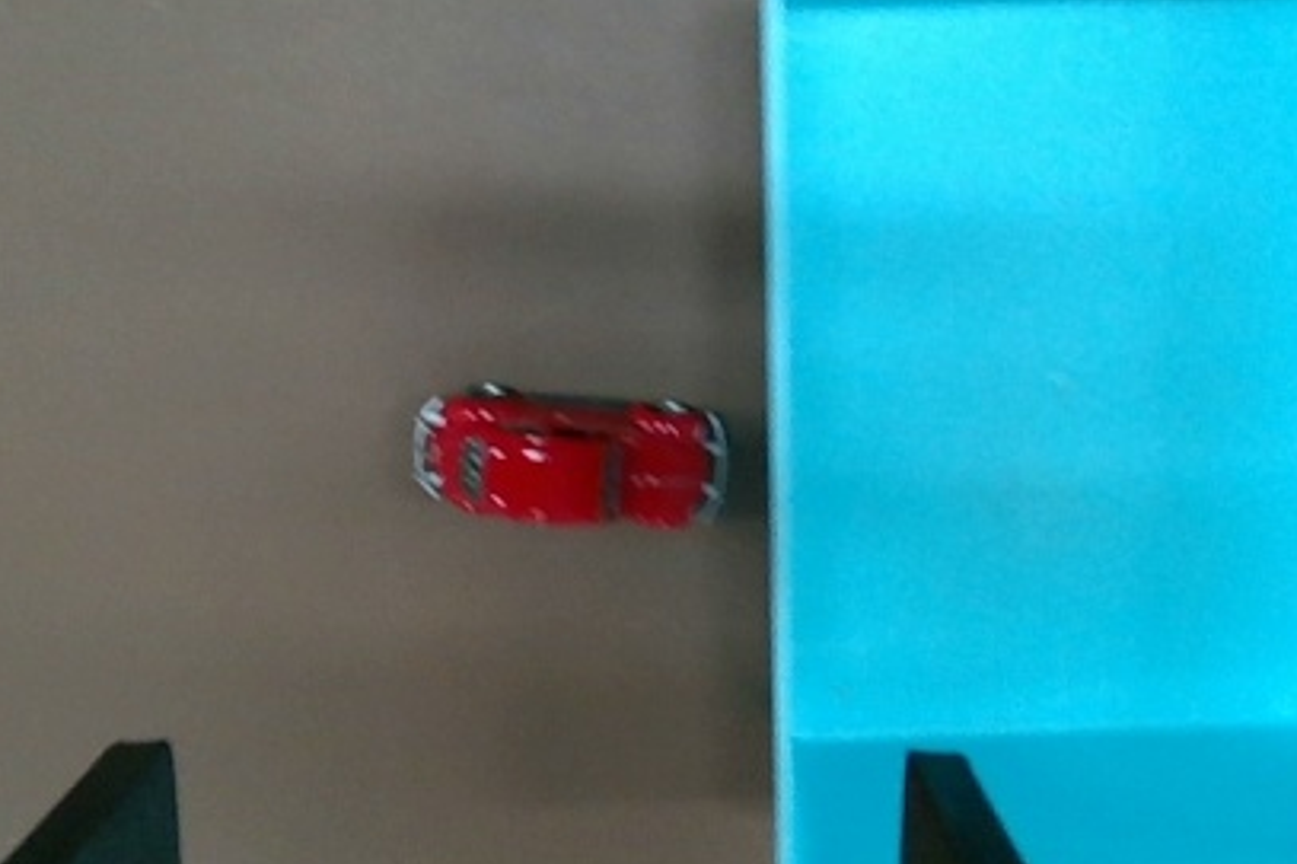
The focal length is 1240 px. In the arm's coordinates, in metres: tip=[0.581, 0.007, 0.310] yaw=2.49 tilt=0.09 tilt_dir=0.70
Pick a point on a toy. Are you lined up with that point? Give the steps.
Toy: pixel (568, 454)
Spot straight below the gripper: (611, 325)
Gap right in the picture ≈ -0.014 m
Gap up in the picture ≈ -0.036 m
Picture right, in the arm's axes = (cos(yaw), sin(yaw)) = (cos(2.49), sin(2.49)) = (-0.795, 0.606)
Picture up, in the arm's axes = (-sin(yaw), cos(yaw)) = (-0.606, -0.795)
Move = gap right × picture right + gap up × picture up = -0.014 × (-0.795, 0.606) + (-0.036) × (-0.606, -0.795) = (0.033, 0.020) m
New position = tip + move = (0.581, 0.007) + (0.033, 0.020) = (0.614, 0.027) m
Distance to move = √(0.033² + 0.020²) = 0.039 m
Lined up (within 0.02 m)? 0.039 ≥ 0.02, so no
